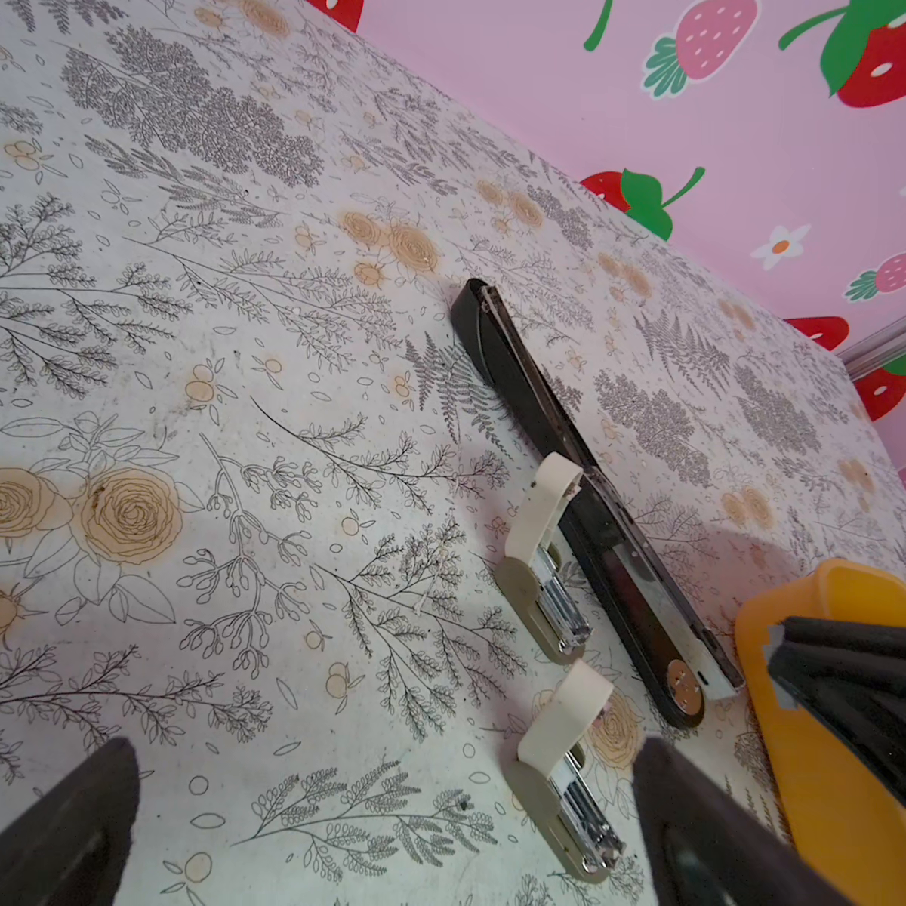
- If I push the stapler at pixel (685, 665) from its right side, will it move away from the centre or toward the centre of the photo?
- toward the centre
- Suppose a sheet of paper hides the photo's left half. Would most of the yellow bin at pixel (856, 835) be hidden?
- no
